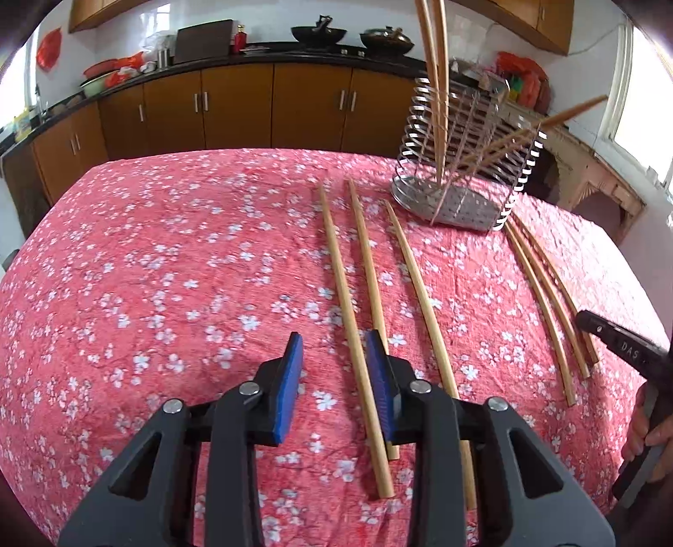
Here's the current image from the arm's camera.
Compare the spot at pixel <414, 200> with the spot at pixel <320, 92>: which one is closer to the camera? The spot at pixel <414, 200> sits closer.
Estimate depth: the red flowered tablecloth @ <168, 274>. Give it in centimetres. Close to 16.2 centimeters.
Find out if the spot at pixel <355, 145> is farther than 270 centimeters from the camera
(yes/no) no
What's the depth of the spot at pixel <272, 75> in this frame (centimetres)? 94.5 centimeters from the camera.
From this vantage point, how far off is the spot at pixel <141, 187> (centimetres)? About 23.7 centimeters from the camera.
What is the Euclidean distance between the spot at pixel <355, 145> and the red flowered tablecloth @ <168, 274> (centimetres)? I get 133.4 centimeters.
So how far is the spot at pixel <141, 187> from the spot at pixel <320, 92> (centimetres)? About 112.7 centimeters.
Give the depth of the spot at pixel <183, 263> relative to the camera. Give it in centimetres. About 17.1 centimeters.
